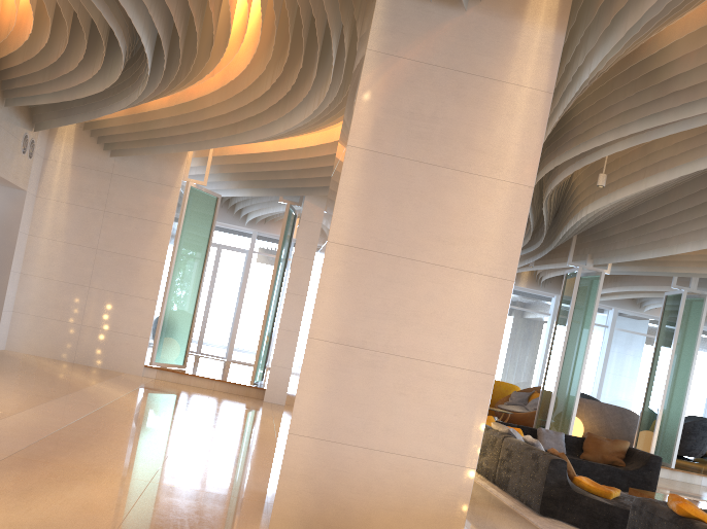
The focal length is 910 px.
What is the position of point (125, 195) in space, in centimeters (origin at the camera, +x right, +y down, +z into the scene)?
(-383, -115, 1549)

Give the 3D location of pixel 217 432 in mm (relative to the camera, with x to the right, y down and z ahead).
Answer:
(-1496, 1857, 9961)

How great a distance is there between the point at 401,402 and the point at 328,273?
0.96m

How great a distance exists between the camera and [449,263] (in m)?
5.93

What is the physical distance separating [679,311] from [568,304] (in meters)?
1.98

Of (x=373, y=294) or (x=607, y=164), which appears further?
(x=607, y=164)

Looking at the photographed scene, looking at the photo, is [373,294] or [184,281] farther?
[184,281]

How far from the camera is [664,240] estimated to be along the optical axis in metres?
13.7

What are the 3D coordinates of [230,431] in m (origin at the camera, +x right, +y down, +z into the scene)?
(-1.40, 1.90, 10.27)

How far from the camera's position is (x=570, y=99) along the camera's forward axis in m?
7.38

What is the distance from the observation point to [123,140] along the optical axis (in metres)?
14.7

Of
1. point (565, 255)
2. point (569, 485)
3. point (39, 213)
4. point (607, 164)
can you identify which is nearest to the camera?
point (569, 485)

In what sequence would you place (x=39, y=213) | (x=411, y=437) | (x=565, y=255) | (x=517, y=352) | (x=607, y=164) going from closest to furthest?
(x=411, y=437) → (x=607, y=164) → (x=39, y=213) → (x=565, y=255) → (x=517, y=352)

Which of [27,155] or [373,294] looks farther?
[27,155]

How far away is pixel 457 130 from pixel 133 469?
11.3ft

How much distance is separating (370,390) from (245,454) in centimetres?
332

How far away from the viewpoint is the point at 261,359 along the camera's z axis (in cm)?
1599

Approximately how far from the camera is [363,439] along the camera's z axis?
5797 mm

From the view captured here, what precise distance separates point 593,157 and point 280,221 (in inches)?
554

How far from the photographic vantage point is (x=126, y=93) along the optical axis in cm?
1108

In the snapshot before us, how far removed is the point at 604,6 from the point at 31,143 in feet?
34.9

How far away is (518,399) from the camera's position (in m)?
19.4

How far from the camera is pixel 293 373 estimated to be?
673cm
